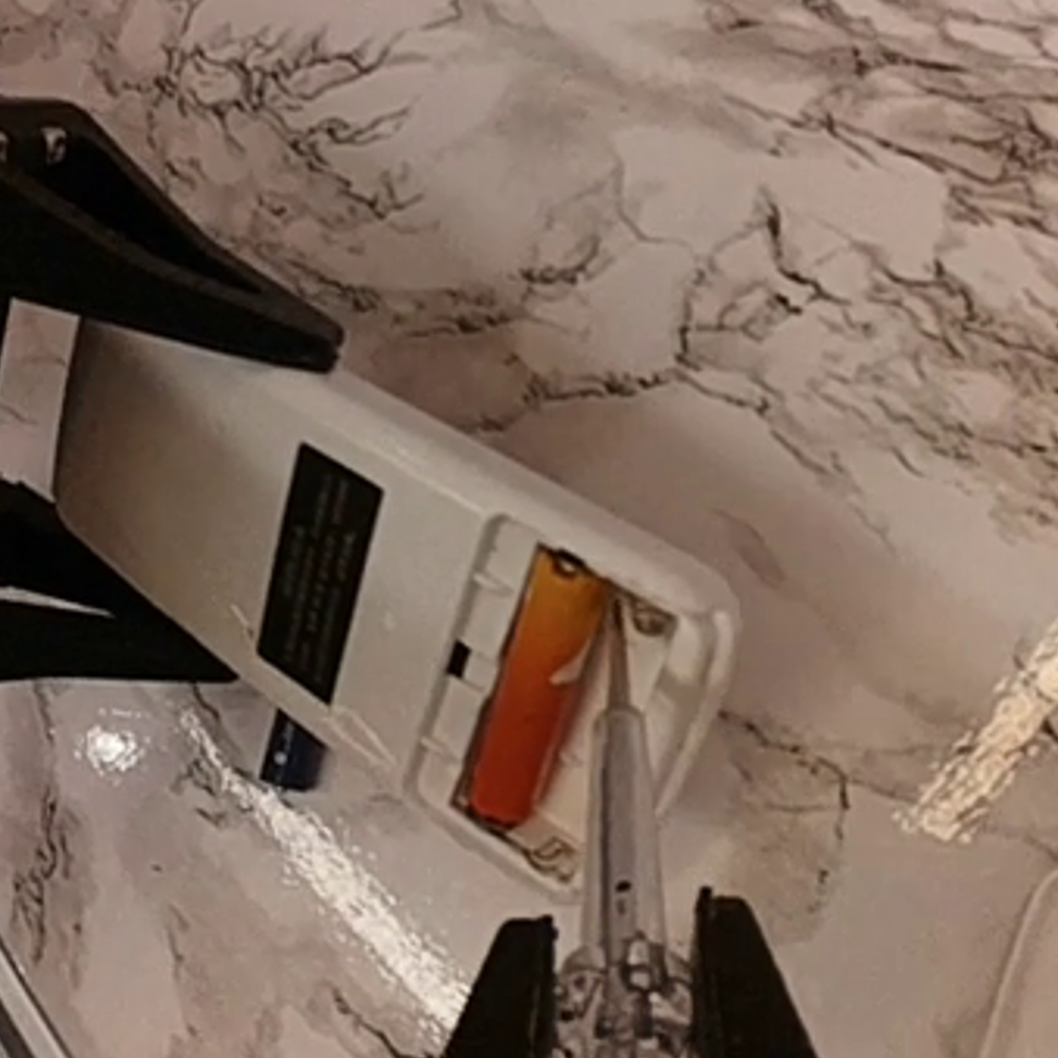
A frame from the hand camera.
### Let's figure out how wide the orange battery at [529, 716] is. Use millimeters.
11 mm

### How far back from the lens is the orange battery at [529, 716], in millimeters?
143 mm

